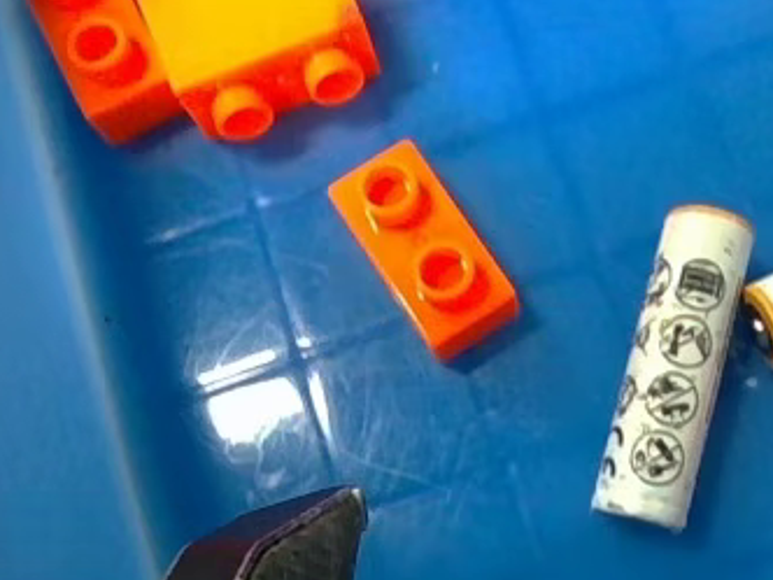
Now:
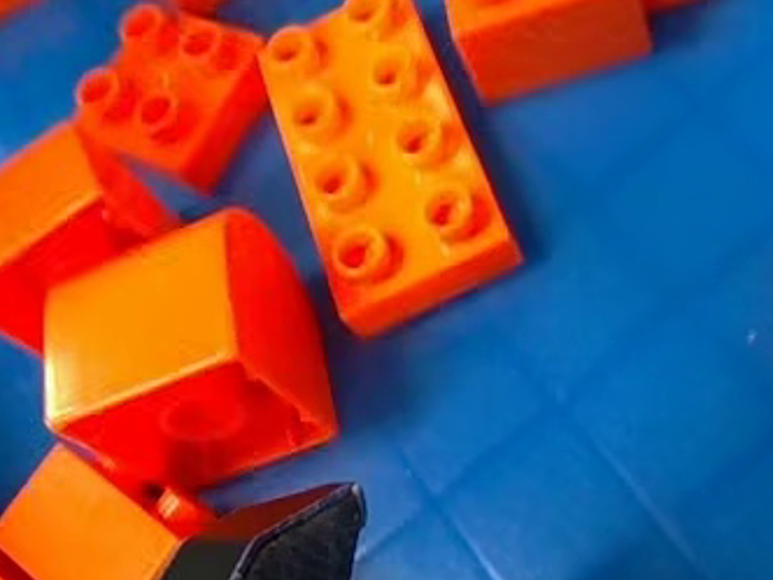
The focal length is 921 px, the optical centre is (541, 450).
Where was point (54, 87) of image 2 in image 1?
out of view
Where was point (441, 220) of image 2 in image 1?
out of view
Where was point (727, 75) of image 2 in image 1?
out of view
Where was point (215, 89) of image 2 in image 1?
out of view
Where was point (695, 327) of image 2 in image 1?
out of view
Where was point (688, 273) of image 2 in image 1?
out of view
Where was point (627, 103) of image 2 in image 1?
out of view
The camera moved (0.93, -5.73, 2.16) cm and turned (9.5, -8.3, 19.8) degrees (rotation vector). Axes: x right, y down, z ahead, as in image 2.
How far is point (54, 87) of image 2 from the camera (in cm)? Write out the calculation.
In image 1: out of view, so can't triangulate
Estimated depth ≈ 18.7 cm
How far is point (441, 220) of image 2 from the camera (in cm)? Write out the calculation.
In image 1: out of view, so can't triangulate
Estimated depth ≈ 14.7 cm
